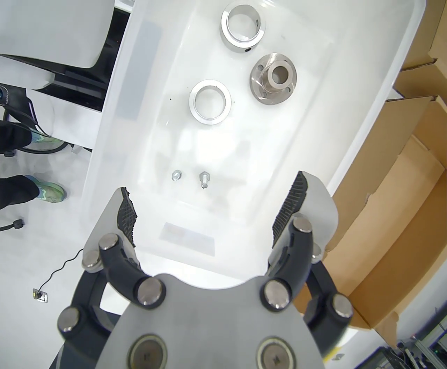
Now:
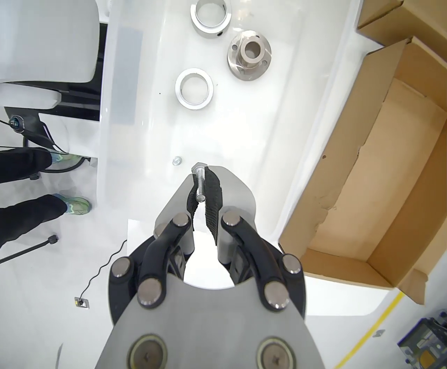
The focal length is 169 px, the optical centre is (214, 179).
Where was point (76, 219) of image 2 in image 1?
[47, 206]
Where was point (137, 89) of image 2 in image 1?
[145, 90]
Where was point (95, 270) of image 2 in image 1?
[60, 264]
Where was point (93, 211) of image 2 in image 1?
[68, 201]
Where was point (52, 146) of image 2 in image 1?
[34, 126]
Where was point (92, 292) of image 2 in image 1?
[53, 286]
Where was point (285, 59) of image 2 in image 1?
[308, 90]
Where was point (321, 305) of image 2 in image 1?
hidden
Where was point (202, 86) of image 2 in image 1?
[219, 101]
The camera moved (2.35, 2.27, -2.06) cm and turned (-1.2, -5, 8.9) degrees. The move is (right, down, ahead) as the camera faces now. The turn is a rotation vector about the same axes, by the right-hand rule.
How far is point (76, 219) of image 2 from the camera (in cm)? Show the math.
In image 1: (47, 206)
Lens distortion: too large to triangulate
Depth ≈ 105.2 cm
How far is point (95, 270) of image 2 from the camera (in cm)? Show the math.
In image 1: (60, 264)
Lens distortion: too large to triangulate
Depth ≈ 116.5 cm
